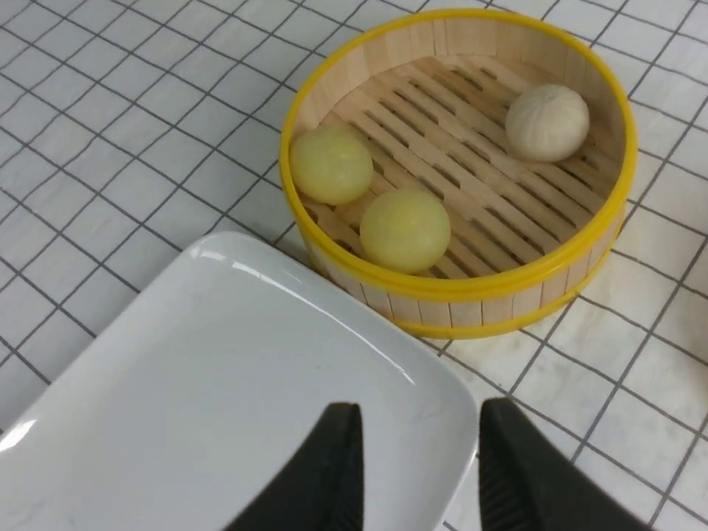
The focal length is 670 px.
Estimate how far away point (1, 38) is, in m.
0.65
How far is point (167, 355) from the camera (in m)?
0.44
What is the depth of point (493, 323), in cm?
40.4
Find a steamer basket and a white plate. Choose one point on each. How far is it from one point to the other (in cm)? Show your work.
Steamer basket: at (422, 83), depth ≈ 50.0 cm
White plate: at (156, 437), depth ≈ 41.2 cm
Offset in the image plane ≈ 29.5 cm
Depth offset = 50.0 − 41.2 = 8.8 cm
Straight-line distance = √(offset in the image plane² + depth offset²) = √(29.5² + 8.8²) = 30.8 cm
